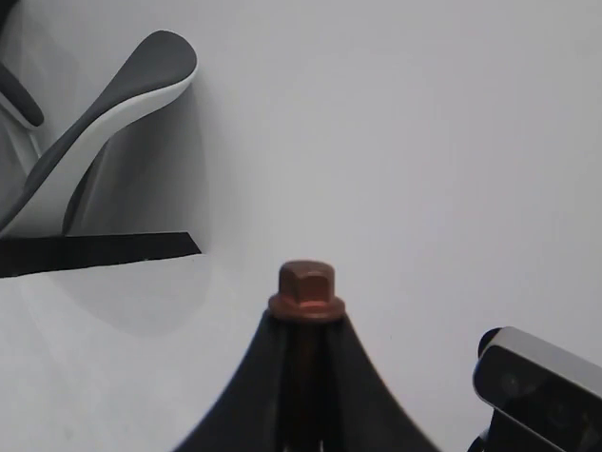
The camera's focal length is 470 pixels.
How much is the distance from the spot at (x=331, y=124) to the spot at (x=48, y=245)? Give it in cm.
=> 37.2 cm
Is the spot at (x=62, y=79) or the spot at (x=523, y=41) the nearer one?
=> The spot at (x=523, y=41)
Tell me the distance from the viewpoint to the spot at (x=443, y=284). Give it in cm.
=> 53.6 cm
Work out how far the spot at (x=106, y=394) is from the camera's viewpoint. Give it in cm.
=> 45.2 cm
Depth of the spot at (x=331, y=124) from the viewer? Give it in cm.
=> 59.1 cm
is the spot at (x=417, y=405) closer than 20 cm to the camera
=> No
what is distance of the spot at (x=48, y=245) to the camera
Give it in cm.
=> 56.4 cm
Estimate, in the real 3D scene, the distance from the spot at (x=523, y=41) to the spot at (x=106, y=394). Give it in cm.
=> 53.9 cm
